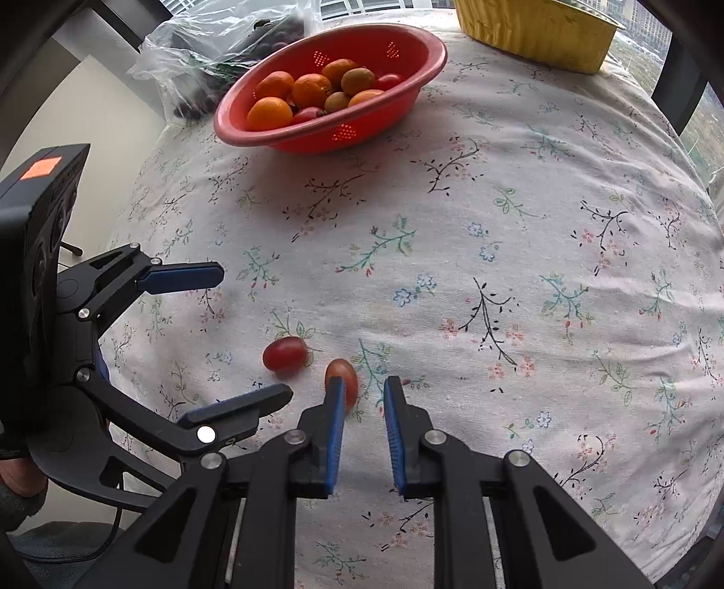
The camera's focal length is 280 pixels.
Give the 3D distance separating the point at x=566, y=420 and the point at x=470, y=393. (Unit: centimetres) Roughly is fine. 6
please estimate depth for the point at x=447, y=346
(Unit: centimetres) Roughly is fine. 14
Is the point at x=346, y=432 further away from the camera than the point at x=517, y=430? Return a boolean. True
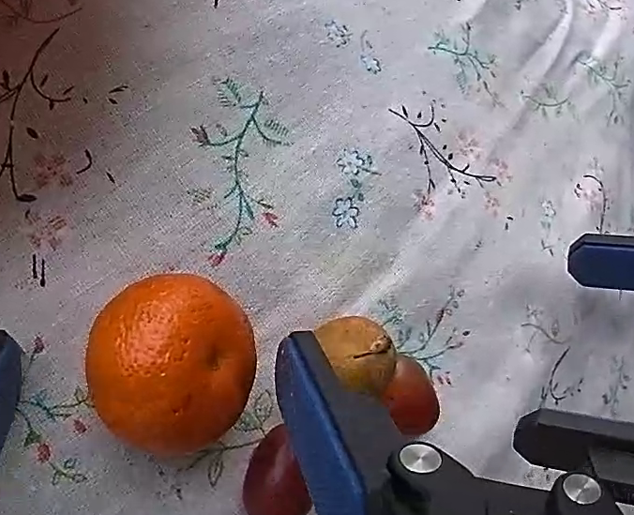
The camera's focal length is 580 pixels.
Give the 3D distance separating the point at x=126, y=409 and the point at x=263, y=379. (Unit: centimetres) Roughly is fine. 5
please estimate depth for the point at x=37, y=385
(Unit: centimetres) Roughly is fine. 12
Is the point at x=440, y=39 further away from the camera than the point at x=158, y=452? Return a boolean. True
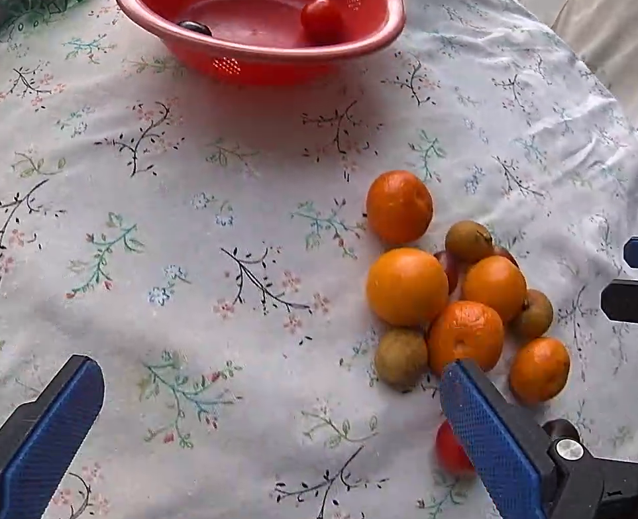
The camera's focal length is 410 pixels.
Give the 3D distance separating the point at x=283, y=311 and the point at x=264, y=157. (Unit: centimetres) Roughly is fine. 9
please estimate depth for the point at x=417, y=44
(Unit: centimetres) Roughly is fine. 31
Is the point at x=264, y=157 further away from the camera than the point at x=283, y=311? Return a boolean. True
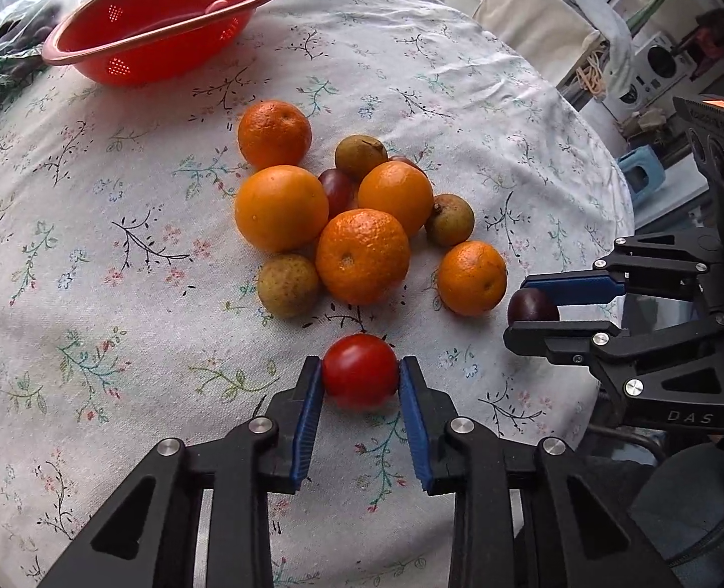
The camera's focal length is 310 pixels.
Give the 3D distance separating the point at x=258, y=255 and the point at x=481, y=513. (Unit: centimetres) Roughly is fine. 13
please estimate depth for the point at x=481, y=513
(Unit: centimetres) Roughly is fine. 5
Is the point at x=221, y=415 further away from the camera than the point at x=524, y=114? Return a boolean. False
